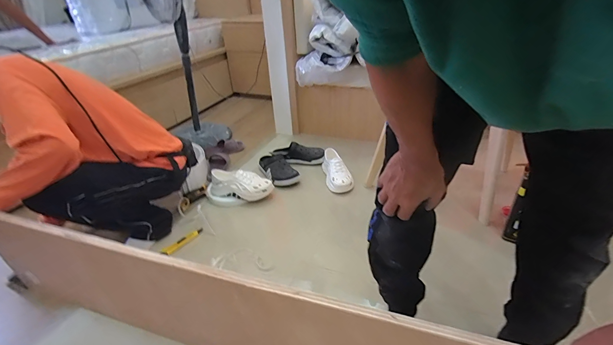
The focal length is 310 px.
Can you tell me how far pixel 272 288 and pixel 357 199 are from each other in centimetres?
79.7

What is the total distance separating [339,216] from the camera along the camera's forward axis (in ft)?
4.088

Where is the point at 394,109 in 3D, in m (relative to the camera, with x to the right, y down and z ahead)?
(0.120, -0.085, 0.424)

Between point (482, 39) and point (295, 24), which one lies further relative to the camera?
point (295, 24)

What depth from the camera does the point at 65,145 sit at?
0.719m

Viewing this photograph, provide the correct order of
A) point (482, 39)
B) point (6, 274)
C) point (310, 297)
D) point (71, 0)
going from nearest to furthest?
point (482, 39) → point (310, 297) → point (6, 274) → point (71, 0)

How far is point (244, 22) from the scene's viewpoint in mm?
2182

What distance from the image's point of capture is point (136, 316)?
2.665 feet

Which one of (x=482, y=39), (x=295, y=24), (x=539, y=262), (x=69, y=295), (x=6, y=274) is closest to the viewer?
(x=482, y=39)

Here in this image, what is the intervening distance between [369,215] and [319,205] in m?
0.201

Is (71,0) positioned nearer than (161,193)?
No

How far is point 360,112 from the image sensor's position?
1.599 m

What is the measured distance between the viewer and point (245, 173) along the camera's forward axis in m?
1.274

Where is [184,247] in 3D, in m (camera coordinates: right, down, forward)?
(-0.414, 0.255, 1.061)

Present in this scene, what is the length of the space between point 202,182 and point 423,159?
1.168m

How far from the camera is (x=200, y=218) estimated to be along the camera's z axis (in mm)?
1133

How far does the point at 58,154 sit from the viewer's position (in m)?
0.714

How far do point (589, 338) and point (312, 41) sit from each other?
131.3 centimetres

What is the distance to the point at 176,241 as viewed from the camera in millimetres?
1077

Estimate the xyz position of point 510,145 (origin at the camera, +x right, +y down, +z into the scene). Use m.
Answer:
(0.839, -0.111, 1.281)

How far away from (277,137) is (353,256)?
90.4 centimetres

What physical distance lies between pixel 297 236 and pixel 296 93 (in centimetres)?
81.9

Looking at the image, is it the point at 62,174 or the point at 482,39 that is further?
the point at 62,174
